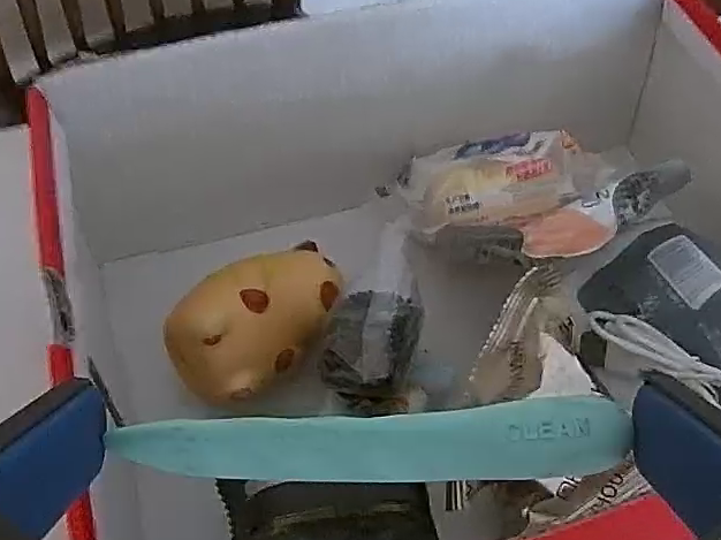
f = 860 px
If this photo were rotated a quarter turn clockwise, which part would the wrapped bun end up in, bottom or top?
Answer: bottom
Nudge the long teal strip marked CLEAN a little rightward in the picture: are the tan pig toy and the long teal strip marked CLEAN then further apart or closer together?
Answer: further apart
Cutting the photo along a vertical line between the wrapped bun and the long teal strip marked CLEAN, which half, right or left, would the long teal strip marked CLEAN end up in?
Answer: left
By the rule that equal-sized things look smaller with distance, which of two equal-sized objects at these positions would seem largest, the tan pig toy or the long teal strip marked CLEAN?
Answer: the long teal strip marked CLEAN
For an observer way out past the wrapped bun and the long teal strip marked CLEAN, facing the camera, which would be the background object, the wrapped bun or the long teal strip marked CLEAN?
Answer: the long teal strip marked CLEAN
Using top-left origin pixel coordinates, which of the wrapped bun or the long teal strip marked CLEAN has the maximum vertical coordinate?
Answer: the long teal strip marked CLEAN
